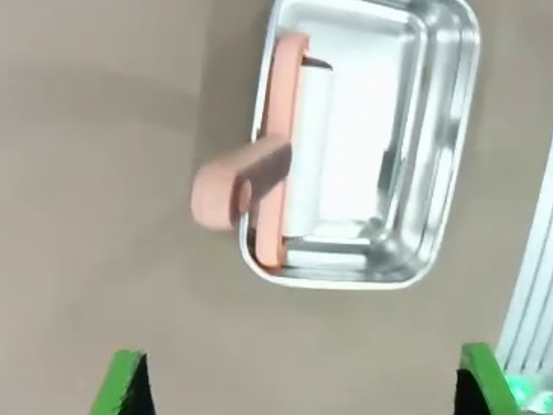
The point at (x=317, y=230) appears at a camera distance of 37.6cm.
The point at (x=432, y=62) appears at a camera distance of 34.6cm.
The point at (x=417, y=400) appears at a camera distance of 44.2cm.
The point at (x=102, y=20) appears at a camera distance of 31.2cm.
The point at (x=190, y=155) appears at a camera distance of 34.7cm.
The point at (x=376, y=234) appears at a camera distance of 38.1cm.
